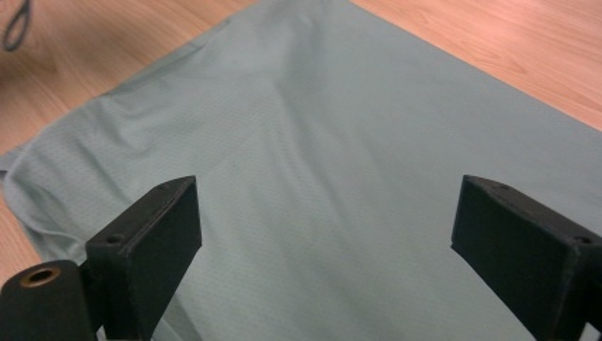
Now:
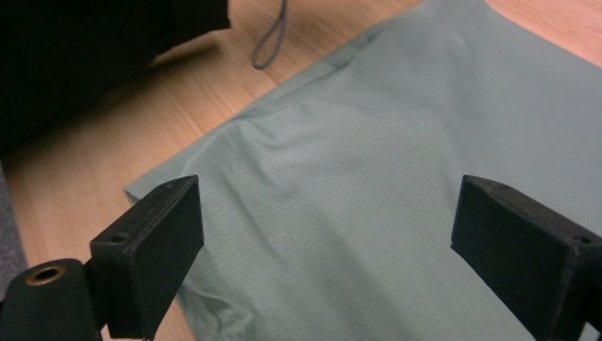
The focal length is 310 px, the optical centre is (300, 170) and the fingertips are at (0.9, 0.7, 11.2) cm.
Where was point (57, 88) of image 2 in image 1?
out of view
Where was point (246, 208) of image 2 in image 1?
[100, 165]
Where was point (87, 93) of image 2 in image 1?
out of view
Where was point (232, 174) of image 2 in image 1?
[87, 139]
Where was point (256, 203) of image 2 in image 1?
[111, 162]
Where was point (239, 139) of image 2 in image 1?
[98, 112]
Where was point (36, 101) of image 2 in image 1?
out of view
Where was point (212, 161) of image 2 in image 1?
[66, 129]
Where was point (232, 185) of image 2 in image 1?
[86, 148]
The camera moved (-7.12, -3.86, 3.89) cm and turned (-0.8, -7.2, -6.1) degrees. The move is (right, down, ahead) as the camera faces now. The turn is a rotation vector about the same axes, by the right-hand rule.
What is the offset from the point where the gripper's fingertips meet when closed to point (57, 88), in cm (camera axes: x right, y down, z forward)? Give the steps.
Match in image 1: out of view, so can't triangulate
Estimated depth ~ 18.8 cm
Right of the camera ~ -14.9 cm
Down from the camera ~ -5.0 cm
Offset = (right, down, depth) - fingertips = (-14.9, -5.0, 18.8) - (0.9, 0.7, 11.2) = (-15.8, -5.7, 7.6) cm
Would closing now pinch that exact spot? no
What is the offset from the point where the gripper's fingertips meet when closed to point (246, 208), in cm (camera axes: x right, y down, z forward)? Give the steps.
Match in image 1: (100, 165)
Lens distortion: small
Without the rotation = (100, 165) rotated by (0.8, 7.2, 6.1) degrees = (153, 143)
Parallax in x = 153 - 246 = -93 px
Pixels from centre = 153 - 300 = -147 px
Depth = (focal length * move right - pixels from centre * move ahead) / parallax = (310 * (-7.12) - (-147) * 3.89) / (-93) = (-2207.2 - (-571.83)) / (-93) = -1635.37 / (-93) = 17.6 cm
Right of the camera = (x - centre x) * depth / focal length = (246 - 300) * 17.6 / 310 = -3.1 cm
Down from the camera = (y - centre y) * depth / focal length = (208 - 170) * 17.6 / 310 = 2.2 cm
Offset = (right, down, depth) - fingertips = (-3.1, 2.2, 17.6) - (0.9, 0.7, 11.2) = (-4.0, 1.5, 6.4) cm
Would closing now pinch that exact spot? no
